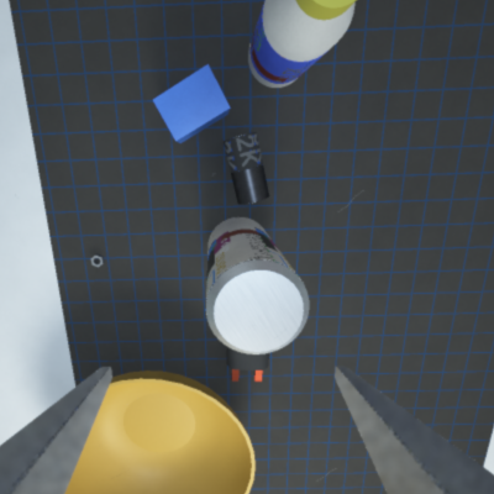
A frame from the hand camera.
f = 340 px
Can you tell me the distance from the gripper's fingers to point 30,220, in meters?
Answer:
Approximately 0.259 meters.
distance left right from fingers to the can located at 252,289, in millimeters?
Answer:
Right by 16 millimeters.
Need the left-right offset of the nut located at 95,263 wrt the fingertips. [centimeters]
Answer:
Left by 11.0 centimeters.
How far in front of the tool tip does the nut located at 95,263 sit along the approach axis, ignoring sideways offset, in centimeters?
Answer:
Approximately 19.8 centimeters.
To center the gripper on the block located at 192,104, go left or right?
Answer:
Left.
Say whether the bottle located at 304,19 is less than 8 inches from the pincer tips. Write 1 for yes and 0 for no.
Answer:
1
